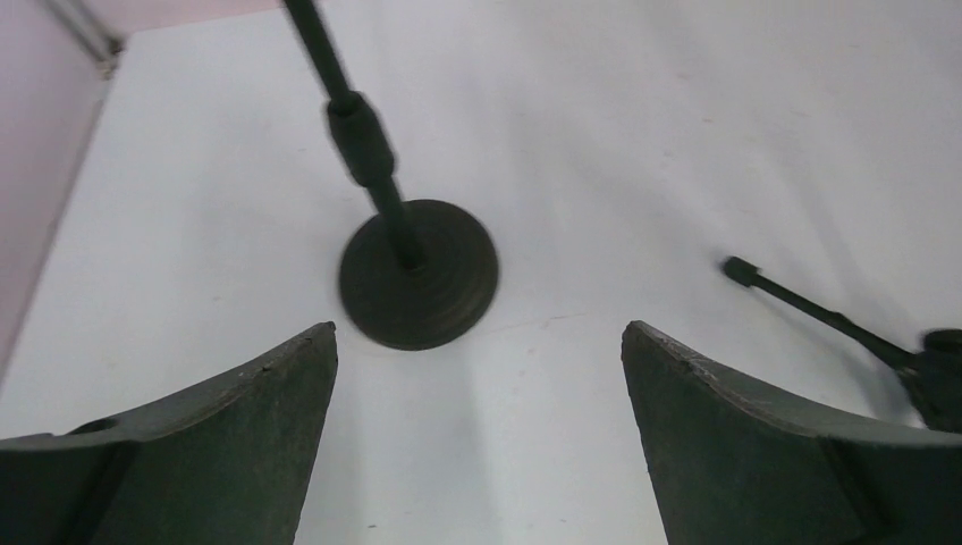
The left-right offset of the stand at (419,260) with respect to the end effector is 4 cm left.
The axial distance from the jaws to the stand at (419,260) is 13 cm.
